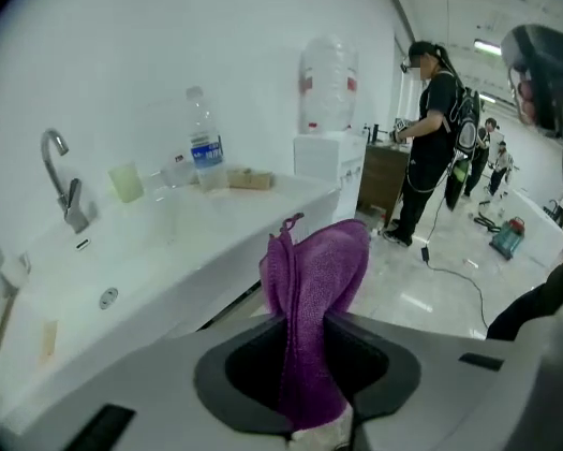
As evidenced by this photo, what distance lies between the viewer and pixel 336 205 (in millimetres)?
305

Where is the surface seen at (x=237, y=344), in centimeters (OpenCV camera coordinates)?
(-2.0, 5.0, 5.9)

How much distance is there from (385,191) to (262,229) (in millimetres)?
1503

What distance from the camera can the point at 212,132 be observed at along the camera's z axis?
30.7 cm

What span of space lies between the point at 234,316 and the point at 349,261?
0.323 metres

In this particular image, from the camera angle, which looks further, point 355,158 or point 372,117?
point 372,117

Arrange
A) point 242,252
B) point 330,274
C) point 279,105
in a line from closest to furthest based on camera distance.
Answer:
point 330,274 < point 242,252 < point 279,105

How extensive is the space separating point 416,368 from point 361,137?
38.18 inches

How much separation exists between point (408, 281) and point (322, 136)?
112.3 cm

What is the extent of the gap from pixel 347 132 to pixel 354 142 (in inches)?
3.54

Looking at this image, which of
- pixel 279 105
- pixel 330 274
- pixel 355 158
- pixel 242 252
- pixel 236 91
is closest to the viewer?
pixel 330 274

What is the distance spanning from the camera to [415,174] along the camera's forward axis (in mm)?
932

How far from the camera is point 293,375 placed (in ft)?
0.252

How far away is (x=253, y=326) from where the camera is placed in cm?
7.4

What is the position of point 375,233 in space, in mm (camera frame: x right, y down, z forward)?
(770, 61, 1186)

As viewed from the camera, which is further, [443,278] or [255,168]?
[443,278]

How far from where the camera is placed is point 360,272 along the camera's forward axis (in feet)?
0.350

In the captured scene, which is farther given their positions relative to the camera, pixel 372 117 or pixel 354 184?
pixel 372 117

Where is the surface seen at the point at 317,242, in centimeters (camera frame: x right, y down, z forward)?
(2.5, 1.2, 11.0)

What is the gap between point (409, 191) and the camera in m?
1.034

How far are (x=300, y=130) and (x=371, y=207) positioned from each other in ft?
4.373

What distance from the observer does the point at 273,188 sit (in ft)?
1.199

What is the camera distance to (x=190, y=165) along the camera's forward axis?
45.8cm
